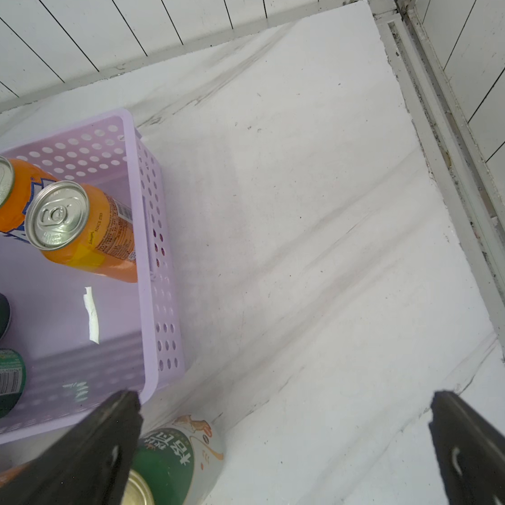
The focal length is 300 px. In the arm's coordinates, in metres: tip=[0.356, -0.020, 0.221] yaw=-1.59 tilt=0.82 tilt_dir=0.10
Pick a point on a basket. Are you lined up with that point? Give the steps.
Basket: pixel (46, 290)
Spot straight below the gripper: (313, 372)
Offset right in the picture ≈ -0.301 m
Offset up in the picture ≈ 0.074 m
Picture right, in the arm's axes = (cos(yaw), sin(yaw)) = (cos(-1.59), sin(-1.59)) = (-0.019, -1.000)
Picture up, in the arm's axes = (-sin(yaw), cos(yaw)) = (1.000, -0.019)
Move = offset right · picture right + offset up · picture up = -0.301 · (-0.019, -1.000) + 0.074 · (1.000, -0.019) = (0.080, 0.300) m
Goal = tip + move = (0.356, -0.020) + (0.080, 0.300) = (0.436, 0.280) m
Distance to move = √(0.080² + 0.300²) = 0.310 m
Lined up (within 0.02 m)? 0.310 ≥ 0.02, so no
